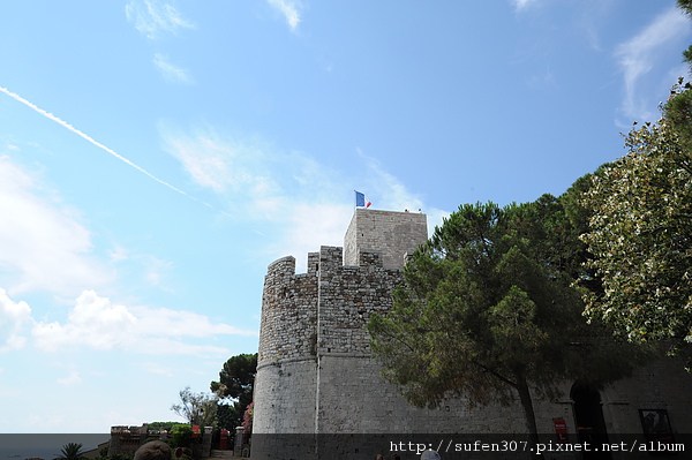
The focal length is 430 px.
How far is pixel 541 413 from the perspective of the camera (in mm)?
16219

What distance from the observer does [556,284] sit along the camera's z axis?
13422 mm

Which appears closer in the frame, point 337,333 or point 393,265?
point 337,333

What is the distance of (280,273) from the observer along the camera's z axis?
18016 mm

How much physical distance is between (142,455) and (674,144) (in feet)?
40.9

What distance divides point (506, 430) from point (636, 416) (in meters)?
5.07

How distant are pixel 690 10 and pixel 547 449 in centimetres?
1458

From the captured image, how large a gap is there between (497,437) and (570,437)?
2.73 metres

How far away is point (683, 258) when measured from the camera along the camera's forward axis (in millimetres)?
10008

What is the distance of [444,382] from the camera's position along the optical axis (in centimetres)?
1275

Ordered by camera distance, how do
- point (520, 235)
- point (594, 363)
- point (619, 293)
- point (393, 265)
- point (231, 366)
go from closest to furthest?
1. point (619, 293)
2. point (594, 363)
3. point (520, 235)
4. point (393, 265)
5. point (231, 366)

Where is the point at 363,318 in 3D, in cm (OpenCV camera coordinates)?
(69, 345, 1681)

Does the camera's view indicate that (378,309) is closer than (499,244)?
No

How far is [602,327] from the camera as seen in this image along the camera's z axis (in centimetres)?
1341

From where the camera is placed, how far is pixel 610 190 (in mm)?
12203

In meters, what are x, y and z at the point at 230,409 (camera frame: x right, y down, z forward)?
(-9.64, 14.96, 36.03)

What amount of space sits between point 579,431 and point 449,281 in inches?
349

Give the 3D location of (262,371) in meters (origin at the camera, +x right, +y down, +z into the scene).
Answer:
(-3.36, 5.70, 17.42)

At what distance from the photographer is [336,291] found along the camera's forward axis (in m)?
17.1

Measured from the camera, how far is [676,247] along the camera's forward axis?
10344 mm

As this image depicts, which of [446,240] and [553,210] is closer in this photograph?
[446,240]

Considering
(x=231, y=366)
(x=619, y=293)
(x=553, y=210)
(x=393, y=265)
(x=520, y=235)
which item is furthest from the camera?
(x=231, y=366)

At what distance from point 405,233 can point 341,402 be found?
36.6 ft
